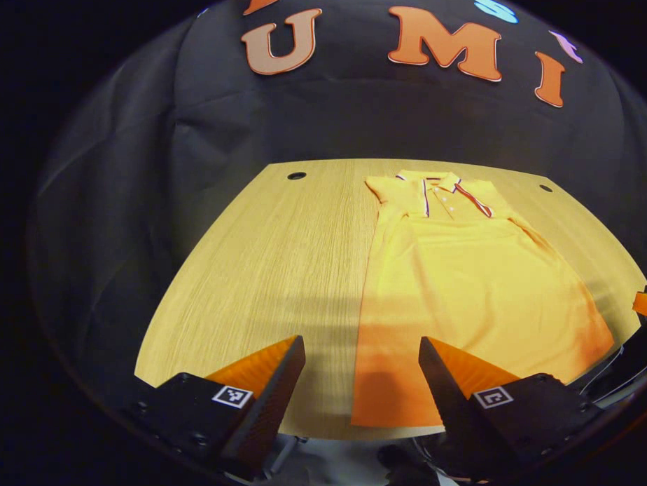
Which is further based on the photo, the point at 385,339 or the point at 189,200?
the point at 189,200

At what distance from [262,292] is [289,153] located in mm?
570

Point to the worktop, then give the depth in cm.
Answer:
(278, 271), 33.0 cm

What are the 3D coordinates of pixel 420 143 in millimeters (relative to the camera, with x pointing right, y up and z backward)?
(296, 369, -605)

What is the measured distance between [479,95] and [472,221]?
48.9 centimetres

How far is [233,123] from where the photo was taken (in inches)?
22.99

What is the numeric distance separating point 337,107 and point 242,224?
0.47m

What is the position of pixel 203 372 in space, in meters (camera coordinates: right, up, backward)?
(-0.158, -0.175, -0.203)

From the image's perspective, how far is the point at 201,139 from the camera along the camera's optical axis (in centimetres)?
58.6

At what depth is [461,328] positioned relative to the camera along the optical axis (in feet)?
0.68

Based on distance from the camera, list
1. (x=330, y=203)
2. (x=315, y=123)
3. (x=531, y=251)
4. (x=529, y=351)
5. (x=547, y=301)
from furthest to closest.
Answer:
(x=315, y=123) → (x=330, y=203) → (x=531, y=251) → (x=547, y=301) → (x=529, y=351)

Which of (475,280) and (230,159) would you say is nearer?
(475,280)

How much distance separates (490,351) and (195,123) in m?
0.94

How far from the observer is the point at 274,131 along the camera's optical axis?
2.061 ft

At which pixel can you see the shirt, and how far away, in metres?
[474, 285], 0.250 metres

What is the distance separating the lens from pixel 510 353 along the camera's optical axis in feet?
0.52

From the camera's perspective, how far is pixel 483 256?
0.29 meters

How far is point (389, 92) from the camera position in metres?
0.49

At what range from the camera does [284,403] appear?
0.09 metres
